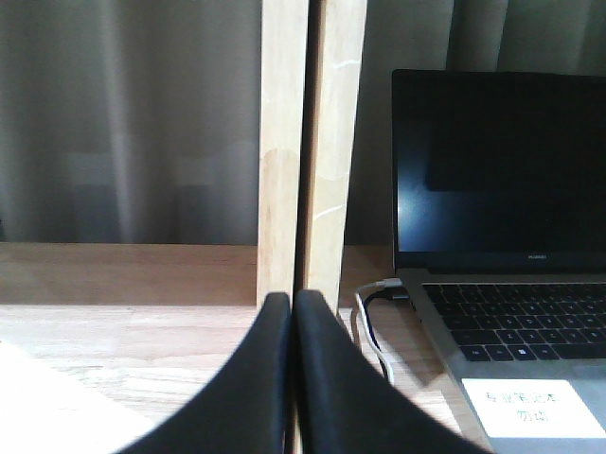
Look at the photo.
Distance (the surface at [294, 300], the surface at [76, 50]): 51.3 cm.
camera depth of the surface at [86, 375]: 33.0 cm.
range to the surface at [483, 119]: 47.6 cm.
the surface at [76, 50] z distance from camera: 51.6 cm.
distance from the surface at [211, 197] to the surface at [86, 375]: 28.5 cm.
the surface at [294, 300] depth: 10.4 cm.
